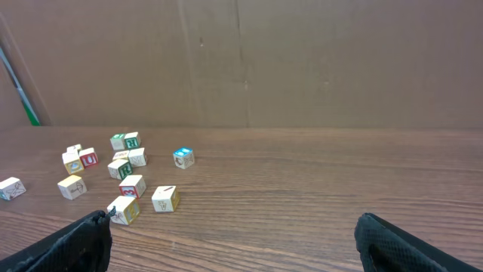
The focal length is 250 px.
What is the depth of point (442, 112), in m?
0.517
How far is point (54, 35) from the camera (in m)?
0.741
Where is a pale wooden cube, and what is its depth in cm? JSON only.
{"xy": [128, 210], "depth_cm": 36.5}
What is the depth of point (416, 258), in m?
0.064
